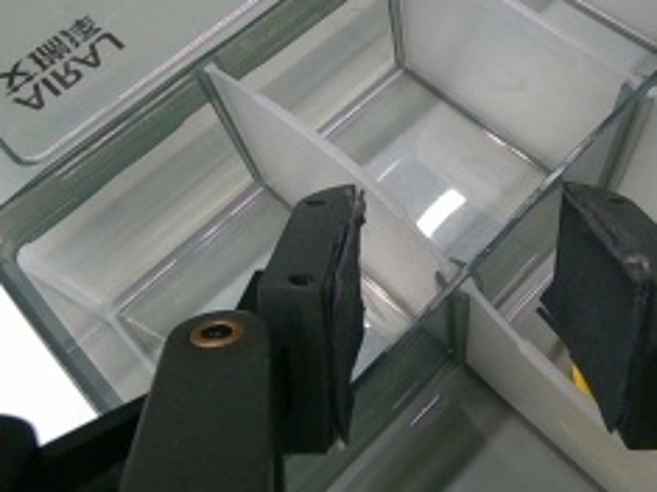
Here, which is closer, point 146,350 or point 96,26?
point 146,350

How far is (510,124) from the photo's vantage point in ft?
0.455

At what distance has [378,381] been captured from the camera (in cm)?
8.5

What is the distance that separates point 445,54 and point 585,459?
0.093m

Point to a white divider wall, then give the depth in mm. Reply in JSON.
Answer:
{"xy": [308, 177], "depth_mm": 115}

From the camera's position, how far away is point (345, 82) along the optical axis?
16.2cm

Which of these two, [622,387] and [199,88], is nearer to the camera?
[622,387]

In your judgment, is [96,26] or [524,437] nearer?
[524,437]

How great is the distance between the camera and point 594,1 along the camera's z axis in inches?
6.12

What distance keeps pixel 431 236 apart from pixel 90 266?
0.261ft

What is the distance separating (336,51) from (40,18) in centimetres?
9.4

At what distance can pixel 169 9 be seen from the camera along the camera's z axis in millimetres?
187

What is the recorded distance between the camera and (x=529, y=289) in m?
0.123

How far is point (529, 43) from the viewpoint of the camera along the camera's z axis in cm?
11.3

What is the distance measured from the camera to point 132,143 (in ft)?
0.384

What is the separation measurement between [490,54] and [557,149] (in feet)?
0.085

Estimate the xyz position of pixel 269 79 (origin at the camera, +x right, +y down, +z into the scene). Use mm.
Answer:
(-15, -45, 167)

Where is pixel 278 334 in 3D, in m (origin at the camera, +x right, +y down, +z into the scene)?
(-0.005, 0.010, 0.068)
